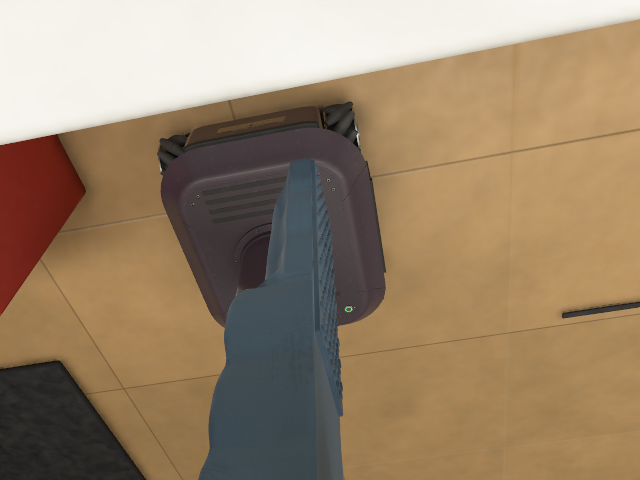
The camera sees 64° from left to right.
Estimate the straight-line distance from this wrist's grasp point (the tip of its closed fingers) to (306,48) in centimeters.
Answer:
6.1

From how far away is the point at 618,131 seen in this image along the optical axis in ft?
3.777

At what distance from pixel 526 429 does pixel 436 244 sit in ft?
2.995

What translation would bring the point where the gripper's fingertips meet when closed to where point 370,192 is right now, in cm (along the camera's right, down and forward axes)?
(10.2, -8.0, 85.1)

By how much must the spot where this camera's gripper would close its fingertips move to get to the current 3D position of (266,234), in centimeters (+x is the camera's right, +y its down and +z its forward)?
(-10.9, 0.6, 82.9)

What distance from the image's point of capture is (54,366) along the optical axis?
153.1 cm

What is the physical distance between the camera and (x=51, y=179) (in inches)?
42.41

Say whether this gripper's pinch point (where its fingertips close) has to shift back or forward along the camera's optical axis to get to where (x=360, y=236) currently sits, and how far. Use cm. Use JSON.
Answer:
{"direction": "forward", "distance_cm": 87.6}

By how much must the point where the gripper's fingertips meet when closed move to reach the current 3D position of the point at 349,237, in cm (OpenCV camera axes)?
(5.9, 1.2, 86.0)

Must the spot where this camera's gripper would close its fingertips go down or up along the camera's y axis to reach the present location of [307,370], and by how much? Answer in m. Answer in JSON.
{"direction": "down", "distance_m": 0.045}

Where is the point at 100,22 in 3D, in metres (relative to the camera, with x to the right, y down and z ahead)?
(-0.066, -0.065, 0.155)

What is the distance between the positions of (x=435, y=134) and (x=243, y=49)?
3.417ft

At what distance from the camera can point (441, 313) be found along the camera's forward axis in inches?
57.78

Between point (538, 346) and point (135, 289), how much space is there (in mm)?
1189

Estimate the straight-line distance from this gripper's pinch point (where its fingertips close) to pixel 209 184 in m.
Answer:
0.815

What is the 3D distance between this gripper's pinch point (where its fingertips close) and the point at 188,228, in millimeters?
883

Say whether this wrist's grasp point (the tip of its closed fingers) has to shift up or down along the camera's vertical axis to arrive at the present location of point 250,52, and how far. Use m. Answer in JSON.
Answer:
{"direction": "up", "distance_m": 0.041}

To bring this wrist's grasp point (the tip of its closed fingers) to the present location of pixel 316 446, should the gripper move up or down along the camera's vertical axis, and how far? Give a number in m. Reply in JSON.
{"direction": "down", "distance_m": 0.056}

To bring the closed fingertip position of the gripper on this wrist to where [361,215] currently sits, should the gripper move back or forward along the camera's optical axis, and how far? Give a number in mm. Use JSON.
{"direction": "forward", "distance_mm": 859}

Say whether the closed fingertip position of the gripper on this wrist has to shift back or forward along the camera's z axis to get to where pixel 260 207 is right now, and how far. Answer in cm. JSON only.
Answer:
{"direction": "forward", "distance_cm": 81.2}
